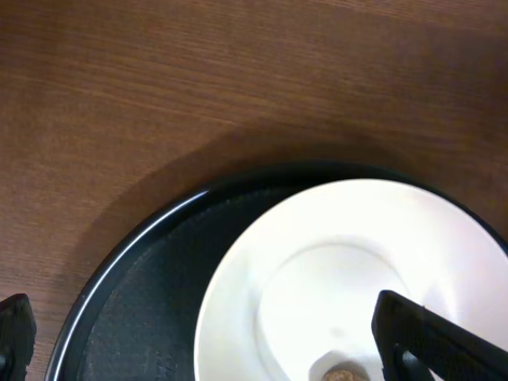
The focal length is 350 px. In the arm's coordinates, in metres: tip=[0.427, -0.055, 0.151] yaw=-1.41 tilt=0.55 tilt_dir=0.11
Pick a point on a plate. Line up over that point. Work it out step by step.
Plate: at (368, 274)
Where the gripper would land: (197, 254)
Error right in the picture ≈ 0.124 m
Error up in the picture ≈ -0.014 m
Picture right, in the arm's axes = (cos(yaw), sin(yaw)) = (cos(-1.41), sin(-1.41)) = (0.160, -0.987)
Picture up, in the arm's axes = (-sin(yaw), cos(yaw)) = (0.987, 0.160)
Move = error right · picture right + error up · picture up = 0.124 · (0.160, -0.987) + (-0.014) · (0.987, 0.160) = (0.006, -0.125) m
New position = tip + move = (0.427, -0.055) + (0.006, -0.125) = (0.433, -0.180) m
Distance to move = √(0.006² + (-0.125)²) = 0.125 m
Lined up to begin with (within 0.02 m)? 0.125 ≥ 0.02, so no
